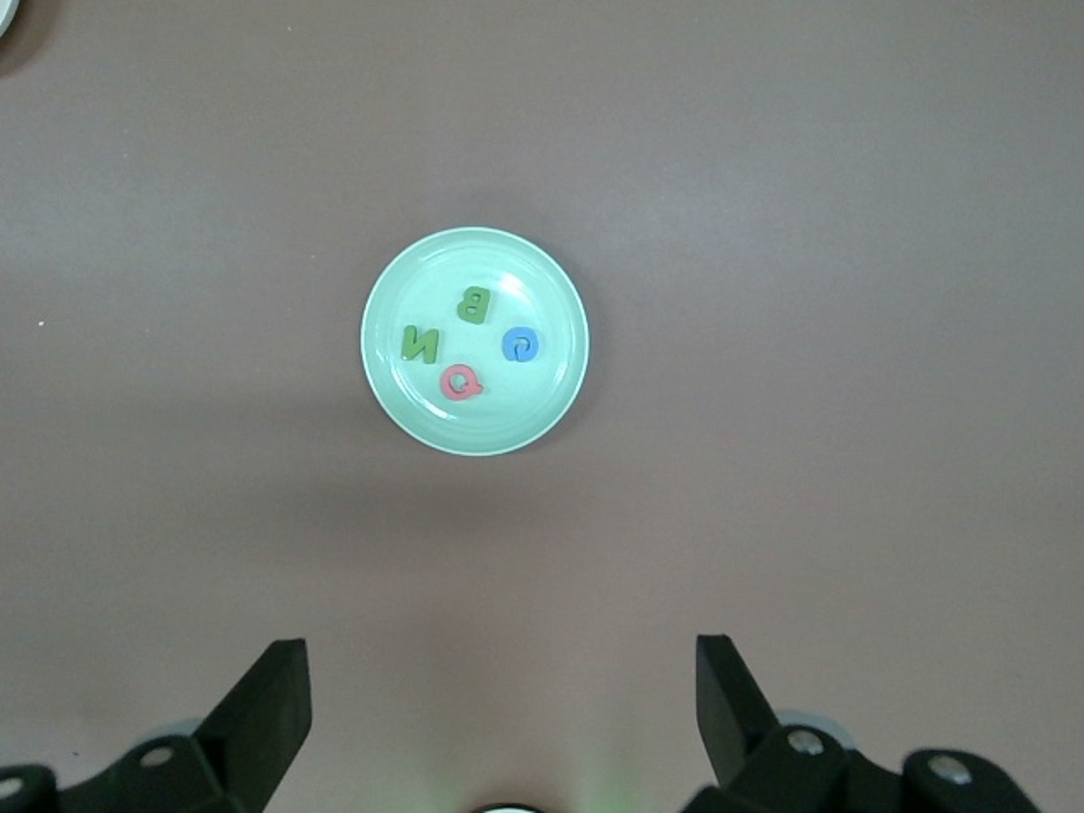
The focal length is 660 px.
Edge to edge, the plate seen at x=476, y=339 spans 19.8 cm.
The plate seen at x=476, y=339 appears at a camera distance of 59.0 cm.
